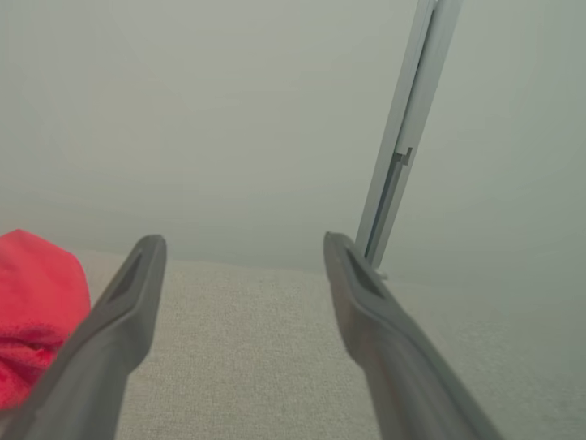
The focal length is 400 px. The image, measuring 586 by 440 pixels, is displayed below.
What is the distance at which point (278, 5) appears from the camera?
63.2 centimetres

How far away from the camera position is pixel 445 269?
0.883 m

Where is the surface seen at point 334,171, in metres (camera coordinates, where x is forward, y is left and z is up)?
(0.756, -0.075, 0.090)

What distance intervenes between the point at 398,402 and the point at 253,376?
0.264 m

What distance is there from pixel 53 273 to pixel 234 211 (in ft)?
1.554

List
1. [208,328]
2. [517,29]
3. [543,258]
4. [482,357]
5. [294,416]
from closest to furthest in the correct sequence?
[294,416] < [208,328] < [482,357] < [517,29] < [543,258]

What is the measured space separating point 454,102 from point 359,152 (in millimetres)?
190

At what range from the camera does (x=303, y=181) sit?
0.752 meters

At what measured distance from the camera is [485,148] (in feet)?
2.596

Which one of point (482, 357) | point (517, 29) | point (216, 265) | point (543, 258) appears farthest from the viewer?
point (543, 258)

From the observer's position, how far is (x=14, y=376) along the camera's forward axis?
0.233m

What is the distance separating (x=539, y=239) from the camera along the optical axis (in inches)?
34.91

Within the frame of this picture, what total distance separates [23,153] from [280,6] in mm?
494

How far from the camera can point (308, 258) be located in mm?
814

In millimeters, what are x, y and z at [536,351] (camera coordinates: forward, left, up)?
(427, -247, -133)

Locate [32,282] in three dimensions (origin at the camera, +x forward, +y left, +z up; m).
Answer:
(0.265, 0.185, -0.044)

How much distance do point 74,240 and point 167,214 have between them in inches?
7.02

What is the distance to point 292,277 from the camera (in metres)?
0.490

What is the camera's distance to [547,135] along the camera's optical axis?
0.800m

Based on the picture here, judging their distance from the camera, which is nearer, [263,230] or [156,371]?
[156,371]

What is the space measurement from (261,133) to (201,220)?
19.6 centimetres

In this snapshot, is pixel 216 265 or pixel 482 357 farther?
pixel 216 265

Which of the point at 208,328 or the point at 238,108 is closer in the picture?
the point at 208,328
